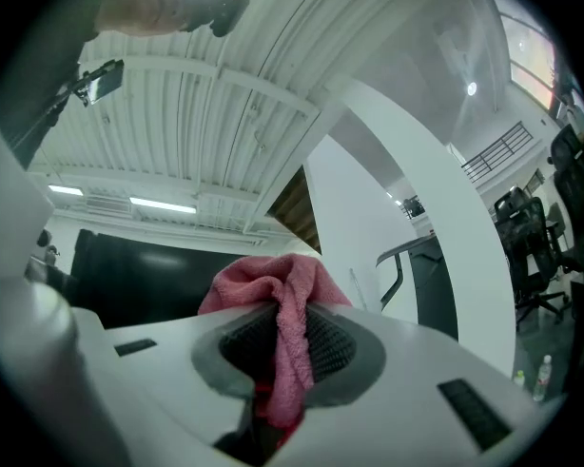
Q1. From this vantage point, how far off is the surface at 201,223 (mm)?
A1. Approximately 3235mm

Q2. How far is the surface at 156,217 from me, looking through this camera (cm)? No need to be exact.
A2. Approximately 271cm

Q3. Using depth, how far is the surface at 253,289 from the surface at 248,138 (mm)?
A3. Approximately 2044mm

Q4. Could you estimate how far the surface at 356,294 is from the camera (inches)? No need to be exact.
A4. Approximately 47in

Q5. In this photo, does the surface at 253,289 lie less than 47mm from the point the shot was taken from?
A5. Nope

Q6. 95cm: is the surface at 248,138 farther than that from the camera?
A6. Yep

